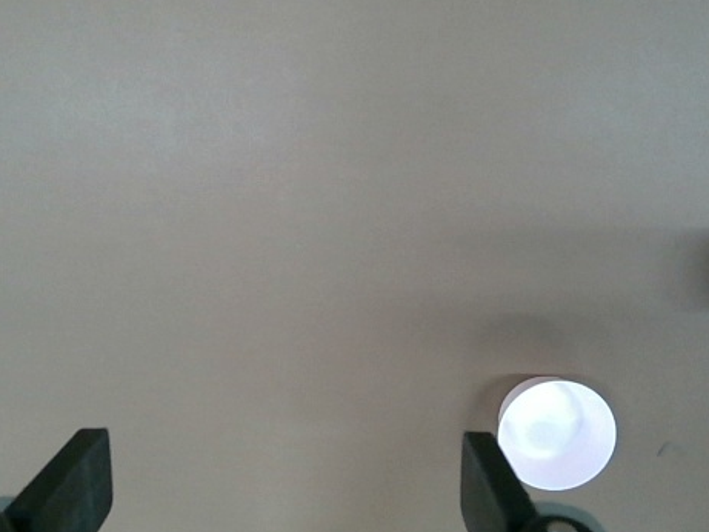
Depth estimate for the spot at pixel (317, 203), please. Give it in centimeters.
approx. 62.5 centimeters
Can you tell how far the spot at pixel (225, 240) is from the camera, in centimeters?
approx. 63.2 centimeters
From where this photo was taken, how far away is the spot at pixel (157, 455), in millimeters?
approx. 680 millimeters
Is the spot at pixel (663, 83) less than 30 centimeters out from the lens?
no
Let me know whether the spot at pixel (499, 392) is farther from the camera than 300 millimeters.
yes
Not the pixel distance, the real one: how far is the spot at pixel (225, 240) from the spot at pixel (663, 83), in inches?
approx. 18.7 inches
